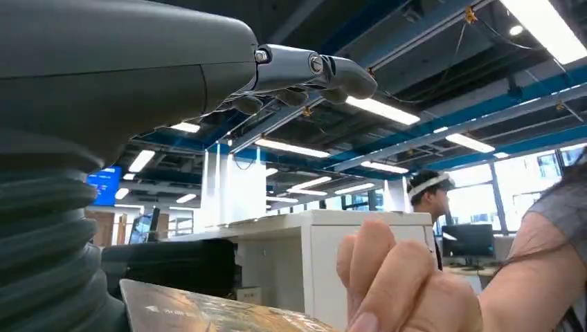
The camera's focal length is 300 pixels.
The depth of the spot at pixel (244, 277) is 27.4 in.
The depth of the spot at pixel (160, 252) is 21.5 in.
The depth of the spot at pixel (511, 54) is 124.9 in.
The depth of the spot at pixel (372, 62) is 110.5 in.
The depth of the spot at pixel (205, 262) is 22.5 in.
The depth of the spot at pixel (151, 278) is 20.3 in.
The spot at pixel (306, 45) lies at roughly 117.8 in from the camera.
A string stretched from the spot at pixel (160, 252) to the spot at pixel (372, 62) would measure 107.2 in.
